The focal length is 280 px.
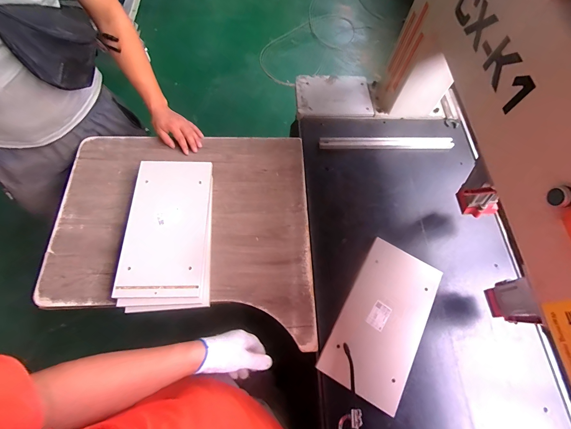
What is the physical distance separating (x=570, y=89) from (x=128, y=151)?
966 millimetres

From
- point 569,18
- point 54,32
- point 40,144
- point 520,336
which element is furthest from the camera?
point 40,144

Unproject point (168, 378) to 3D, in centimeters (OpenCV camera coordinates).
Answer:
(-19.7, 27.6, 47.2)

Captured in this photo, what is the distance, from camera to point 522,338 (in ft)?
2.239

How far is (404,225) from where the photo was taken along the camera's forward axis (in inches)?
31.02

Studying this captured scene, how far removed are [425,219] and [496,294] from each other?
26.8cm

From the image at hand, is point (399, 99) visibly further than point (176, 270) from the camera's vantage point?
Yes

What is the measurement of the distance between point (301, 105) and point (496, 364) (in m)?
0.895

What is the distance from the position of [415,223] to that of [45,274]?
3.196 ft

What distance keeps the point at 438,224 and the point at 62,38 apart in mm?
1015

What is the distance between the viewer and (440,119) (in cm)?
95.4

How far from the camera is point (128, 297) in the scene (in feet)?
2.052

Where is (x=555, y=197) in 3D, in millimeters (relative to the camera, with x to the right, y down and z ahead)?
(364, -22, 377)

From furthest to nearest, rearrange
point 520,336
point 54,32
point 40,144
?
point 40,144 > point 520,336 > point 54,32

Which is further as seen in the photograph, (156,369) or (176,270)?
(176,270)

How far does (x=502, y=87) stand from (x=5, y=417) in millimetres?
815

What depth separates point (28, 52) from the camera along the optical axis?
53.9 centimetres

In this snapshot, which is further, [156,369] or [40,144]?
[40,144]

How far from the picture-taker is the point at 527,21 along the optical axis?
429 millimetres

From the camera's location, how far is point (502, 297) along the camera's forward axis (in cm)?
57.4

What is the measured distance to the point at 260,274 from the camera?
0.712m

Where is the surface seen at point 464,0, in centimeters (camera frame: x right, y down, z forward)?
(36.1, -43.0, 56.4)

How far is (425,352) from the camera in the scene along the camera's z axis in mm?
650
